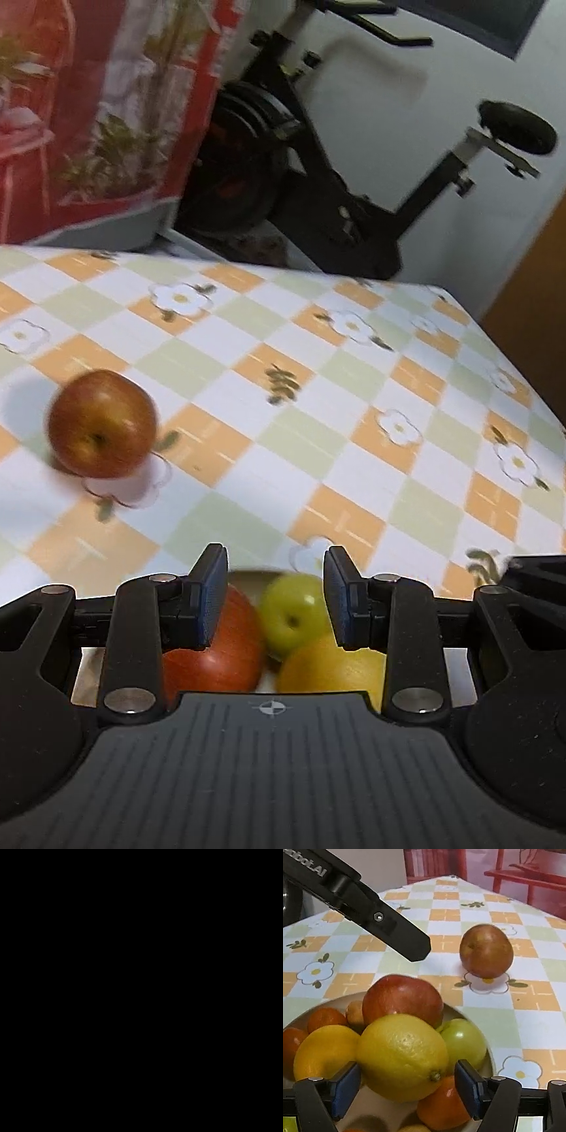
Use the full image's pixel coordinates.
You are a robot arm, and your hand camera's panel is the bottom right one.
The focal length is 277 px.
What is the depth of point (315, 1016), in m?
0.238
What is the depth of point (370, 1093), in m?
0.212
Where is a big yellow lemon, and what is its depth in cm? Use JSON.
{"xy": [402, 1057], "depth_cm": 13.5}
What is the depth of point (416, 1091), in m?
0.140
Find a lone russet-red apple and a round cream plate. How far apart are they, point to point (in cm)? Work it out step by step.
Lone russet-red apple: at (486, 956), depth ≈ 29.3 cm
Round cream plate: at (490, 1060), depth ≈ 20.2 cm
Difference across the image ≈ 9.8 cm
Depth difference = 29.3 − 20.2 = 9.1 cm
Distance = √(difference across the image² + depth difference²) = √(9.8² + 9.1²) = 13.4 cm
